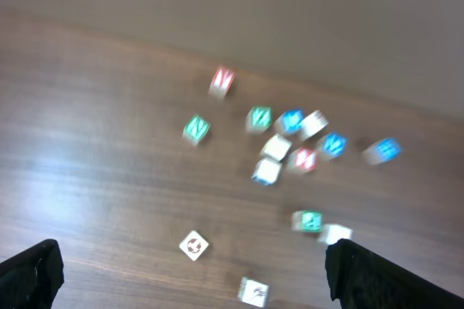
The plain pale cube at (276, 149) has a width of 3.6 centimetres.
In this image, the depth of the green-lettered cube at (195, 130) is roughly 44.5 centimetres.
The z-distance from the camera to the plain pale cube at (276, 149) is 44.7 centimetres.
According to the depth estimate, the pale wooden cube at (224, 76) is 47.1 centimetres from the camera.
